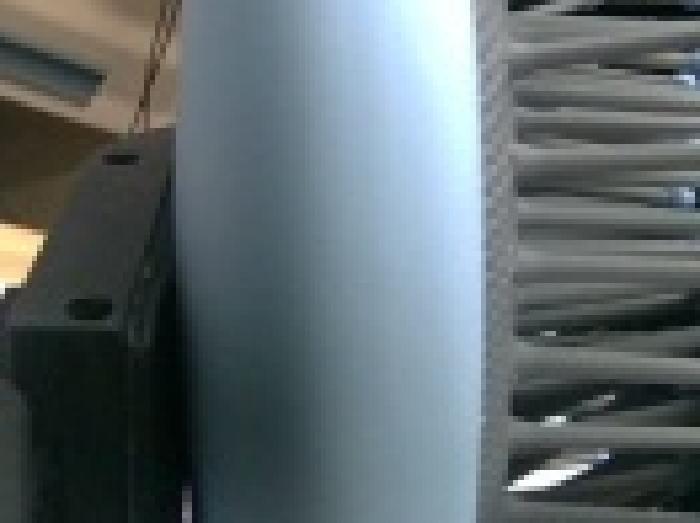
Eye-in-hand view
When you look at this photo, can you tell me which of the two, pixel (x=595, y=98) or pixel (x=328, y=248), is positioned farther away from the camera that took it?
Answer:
Pixel (x=595, y=98).
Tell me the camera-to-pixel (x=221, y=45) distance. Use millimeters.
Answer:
75 mm.
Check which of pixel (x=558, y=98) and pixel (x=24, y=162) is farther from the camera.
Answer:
Pixel (x=24, y=162).
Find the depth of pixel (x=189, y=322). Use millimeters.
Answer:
80 mm.
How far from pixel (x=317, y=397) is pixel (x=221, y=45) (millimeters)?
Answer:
24 mm.
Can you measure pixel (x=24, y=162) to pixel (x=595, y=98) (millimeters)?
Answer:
2042 mm.
